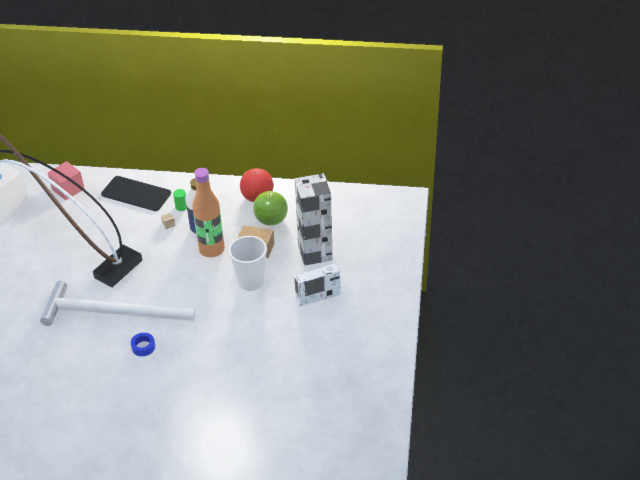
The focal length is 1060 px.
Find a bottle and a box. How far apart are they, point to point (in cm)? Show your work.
Bottle: pixel (207, 217), depth ≈ 232.8 cm
Box: pixel (317, 285), depth ≈ 227.5 cm
Gap across the image ≈ 28.3 cm
Depth gap = 232.8 − 227.5 = 5.3 cm
Distance = √(gap across the image² + depth gap²) = √(28.3² + 5.3²) = 28.8 cm
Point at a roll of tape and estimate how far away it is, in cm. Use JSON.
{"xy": [142, 338], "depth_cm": 223.5}
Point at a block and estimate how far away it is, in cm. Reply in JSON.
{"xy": [65, 183], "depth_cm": 253.7}
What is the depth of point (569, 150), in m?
3.746
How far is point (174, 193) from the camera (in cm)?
250.6
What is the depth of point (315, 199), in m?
2.256
